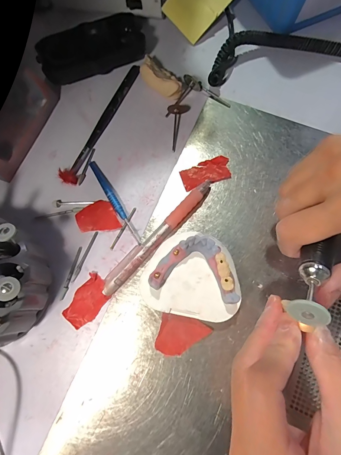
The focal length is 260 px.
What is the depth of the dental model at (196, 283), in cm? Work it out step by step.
Opposite edges: (138, 285), (239, 285)
Actual size across the view ~ 8.2 cm
Size in pixels = 239 - 138 = 101 px
Depth = focal length * actual size / size in pixels = 260 * 8.2 / 101 = 21.1 cm
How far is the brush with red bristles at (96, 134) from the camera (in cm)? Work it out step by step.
Opposite edges: (139, 73), (62, 182)
Actual size across the view ~ 13.7 cm
Size in pixels = sqrt((139 - 62)**2 + (182 - 73)**2) = 133 px
Depth = focal length * actual size / size in pixels = 260 * 13.7 / 133 = 26.8 cm
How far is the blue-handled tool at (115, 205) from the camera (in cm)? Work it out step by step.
Opposite edges: (91, 161), (141, 242)
Actual size across the view ~ 9.0 cm
Size in pixels = sqrt((141 - 91)**2 + (242 - 161)**2) = 95 px
Depth = focal length * actual size / size in pixels = 260 * 9.0 / 95 = 24.6 cm
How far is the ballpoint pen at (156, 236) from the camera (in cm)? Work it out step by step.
Opposite edges: (211, 182), (102, 292)
Actual size across the view ~ 13.8 cm
Size in pixels = sqrt((211 - 102)**2 + (292 - 182)**2) = 155 px
Depth = focal length * actual size / size in pixels = 260 * 13.8 / 155 = 23.1 cm
